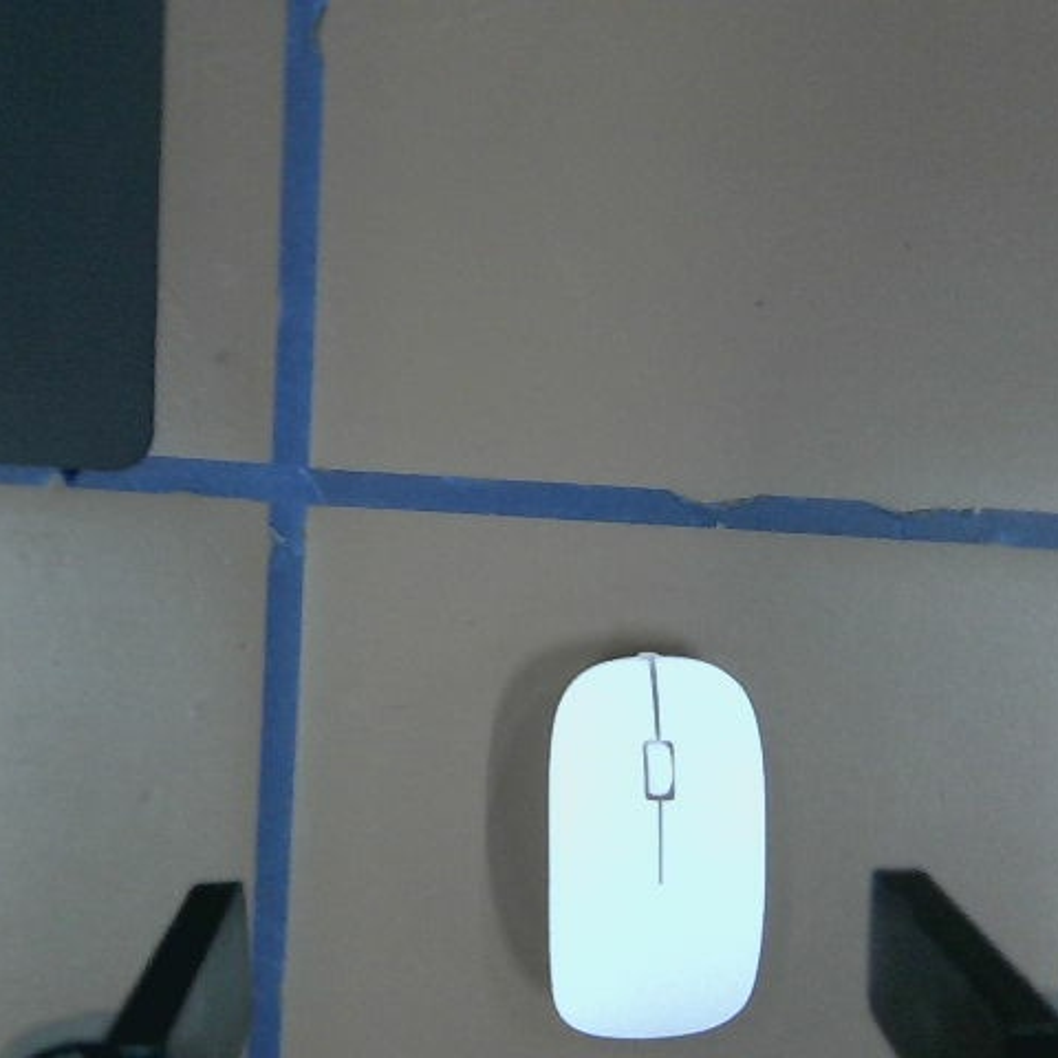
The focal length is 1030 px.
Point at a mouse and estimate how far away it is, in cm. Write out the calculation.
Location: (655, 805)
Opposite edges: (549, 845), (763, 845)
Apparent size = 763 − 549 = 214 px
True size ≈ 5.6 cm
Distance = focal length × true size / apparent size = 1030 × 5.6 / 214 = 27.0 cm
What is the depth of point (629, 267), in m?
0.266
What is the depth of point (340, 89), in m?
0.258
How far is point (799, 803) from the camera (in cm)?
29.1
